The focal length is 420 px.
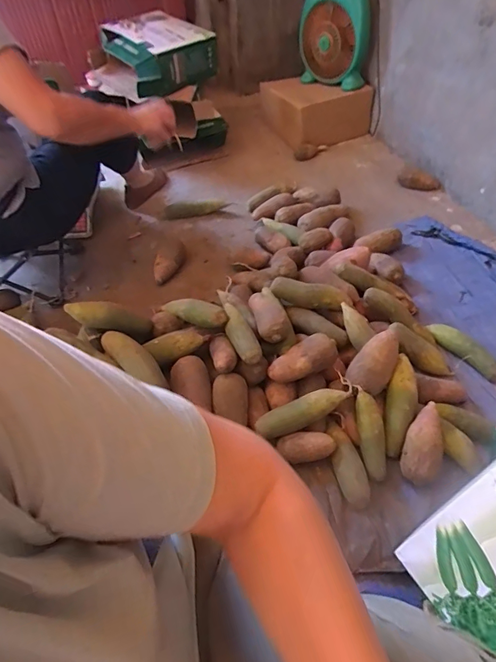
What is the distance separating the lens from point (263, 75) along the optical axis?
75.34 inches

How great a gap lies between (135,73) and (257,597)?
4.759ft

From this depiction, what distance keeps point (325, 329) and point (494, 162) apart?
2.562 feet

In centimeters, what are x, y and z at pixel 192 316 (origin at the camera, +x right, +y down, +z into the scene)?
(-12.3, -3.2, 94.6)

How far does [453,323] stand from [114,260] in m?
0.975

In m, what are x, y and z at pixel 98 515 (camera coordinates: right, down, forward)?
(-0.075, 0.092, 0.211)

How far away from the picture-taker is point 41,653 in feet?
0.622

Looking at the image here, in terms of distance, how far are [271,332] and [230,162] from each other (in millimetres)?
953

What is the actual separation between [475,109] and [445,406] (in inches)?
35.98

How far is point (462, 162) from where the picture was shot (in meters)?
1.367

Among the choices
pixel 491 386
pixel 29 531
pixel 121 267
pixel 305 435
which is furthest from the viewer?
pixel 121 267

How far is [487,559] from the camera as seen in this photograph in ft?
1.964

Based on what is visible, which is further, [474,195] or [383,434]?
[474,195]

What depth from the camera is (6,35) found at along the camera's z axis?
2.360 feet

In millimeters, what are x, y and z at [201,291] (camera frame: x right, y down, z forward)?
(-135, -114, 1236)

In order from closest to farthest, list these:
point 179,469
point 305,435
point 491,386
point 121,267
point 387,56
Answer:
1. point 179,469
2. point 305,435
3. point 491,386
4. point 121,267
5. point 387,56

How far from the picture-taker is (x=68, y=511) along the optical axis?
0.645ft

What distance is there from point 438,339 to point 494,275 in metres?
0.323

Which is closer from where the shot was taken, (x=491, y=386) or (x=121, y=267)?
(x=491, y=386)

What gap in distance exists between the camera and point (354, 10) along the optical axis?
1.436m

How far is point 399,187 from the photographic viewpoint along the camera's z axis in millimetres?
1474

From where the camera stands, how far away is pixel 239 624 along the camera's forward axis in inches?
14.67

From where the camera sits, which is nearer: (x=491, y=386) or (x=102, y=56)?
(x=491, y=386)
